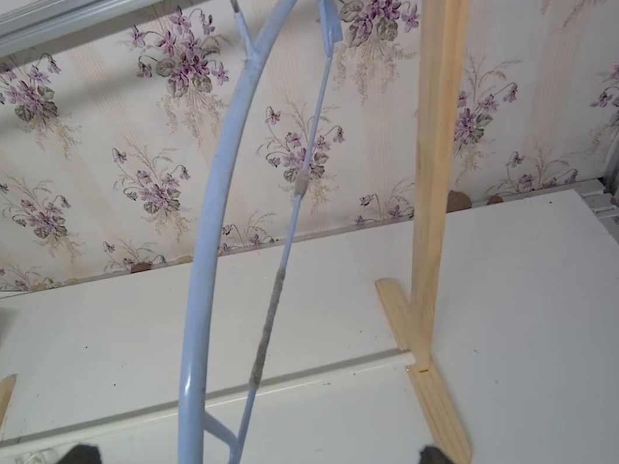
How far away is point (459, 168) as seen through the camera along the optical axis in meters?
0.63

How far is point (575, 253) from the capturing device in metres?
0.55

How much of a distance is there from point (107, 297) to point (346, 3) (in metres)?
0.53

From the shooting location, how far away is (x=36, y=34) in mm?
392

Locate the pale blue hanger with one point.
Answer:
(192, 380)

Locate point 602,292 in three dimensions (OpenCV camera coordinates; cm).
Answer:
(33.2, 6.6, 51.6)

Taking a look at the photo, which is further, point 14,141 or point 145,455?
point 14,141

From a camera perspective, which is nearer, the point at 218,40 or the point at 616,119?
the point at 218,40

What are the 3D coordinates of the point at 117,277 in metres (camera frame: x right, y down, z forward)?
(-0.339, 0.075, 0.646)

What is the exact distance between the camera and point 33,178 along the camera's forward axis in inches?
21.74

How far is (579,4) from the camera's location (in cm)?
49.6

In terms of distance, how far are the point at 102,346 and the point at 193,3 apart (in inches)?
18.11

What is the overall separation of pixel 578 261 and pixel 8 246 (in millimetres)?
866

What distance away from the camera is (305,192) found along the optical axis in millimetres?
621

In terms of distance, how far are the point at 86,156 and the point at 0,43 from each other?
0.17m

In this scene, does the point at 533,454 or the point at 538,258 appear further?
the point at 538,258

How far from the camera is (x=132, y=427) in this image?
468 millimetres

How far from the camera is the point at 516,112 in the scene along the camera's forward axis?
578 millimetres
